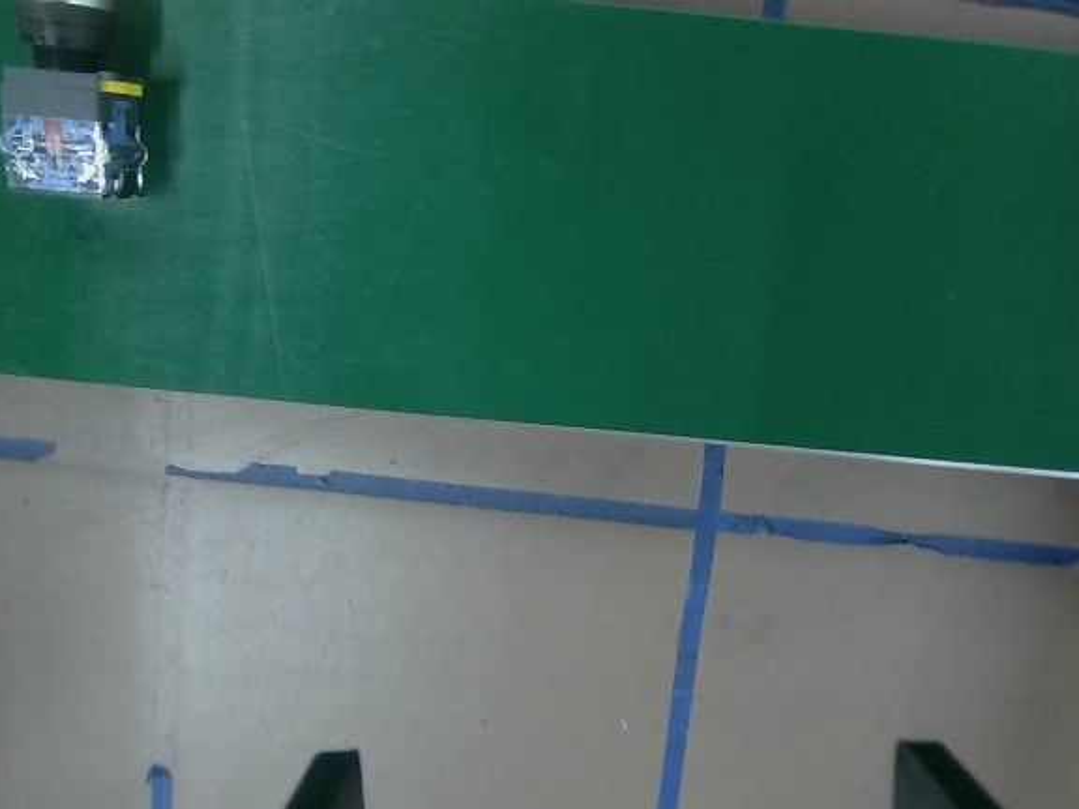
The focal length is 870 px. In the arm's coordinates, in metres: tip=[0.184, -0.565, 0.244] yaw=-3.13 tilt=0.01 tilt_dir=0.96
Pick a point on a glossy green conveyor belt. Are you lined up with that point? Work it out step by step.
Glossy green conveyor belt: at (557, 214)
Spot straight below the gripper: (590, 521)
Gap right in the image ≈ -0.013 m
Gap up in the image ≈ 0.127 m
Image right, in the arm's axes = (cos(yaw), sin(yaw)) = (cos(-3.13), sin(-3.13)) = (-1.000, -0.012)
Image up, in the arm's axes = (-sin(yaw), cos(yaw)) = (0.012, -1.000)
Move = gap right · image right + gap up · image up = -0.013 · (-1.000, -0.012) + 0.127 · (0.012, -1.000) = (0.015, -0.127) m
New position = tip + move = (0.184, -0.565) + (0.015, -0.127) = (0.199, -0.692) m
Distance to move = √(0.015² + (-0.127)²) = 0.128 m
Lined up (within 0.02 m)? 0.128 ≥ 0.02, so no
